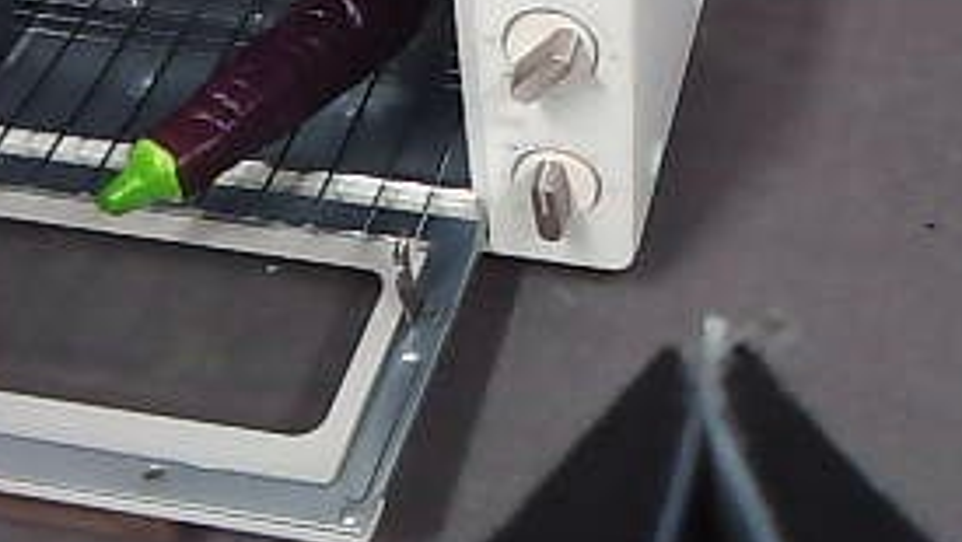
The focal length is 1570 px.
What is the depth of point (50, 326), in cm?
67.9
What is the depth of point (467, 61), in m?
0.608
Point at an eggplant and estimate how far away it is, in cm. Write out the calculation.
Location: (358, 15)
Edge pixels: (233, 56), (293, 124)
Apparent size = sqrt((293 - 233)**2 + (124 - 56)**2) = 91 px
True size ~ 3.7 cm
Distance = focal length * true size / apparent size = 1570 * 3.7 / 91 = 63.8 cm
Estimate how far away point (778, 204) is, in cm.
75.9
